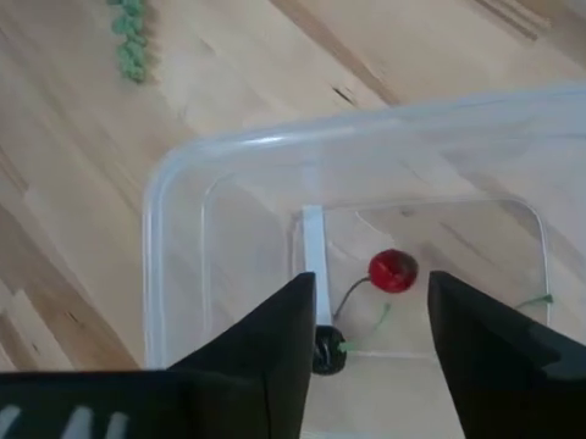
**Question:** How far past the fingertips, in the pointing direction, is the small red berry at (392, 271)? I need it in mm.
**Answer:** approximately 74 mm

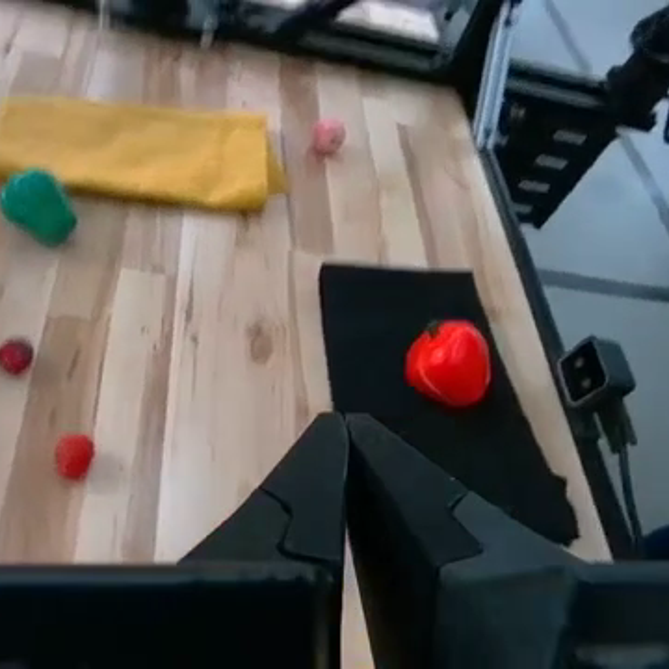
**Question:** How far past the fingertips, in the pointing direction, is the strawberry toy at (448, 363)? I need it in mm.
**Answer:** approximately 297 mm

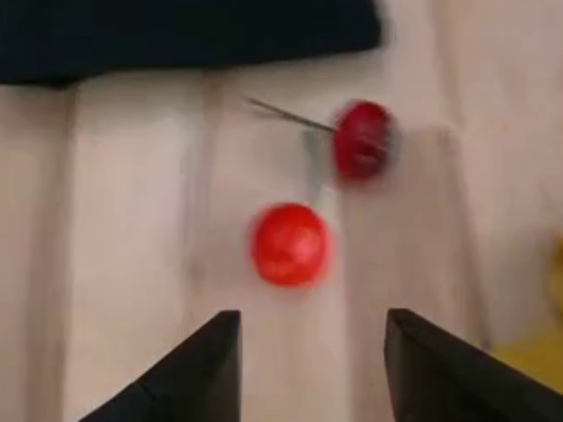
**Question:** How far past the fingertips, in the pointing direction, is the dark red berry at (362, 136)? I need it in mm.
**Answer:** approximately 70 mm

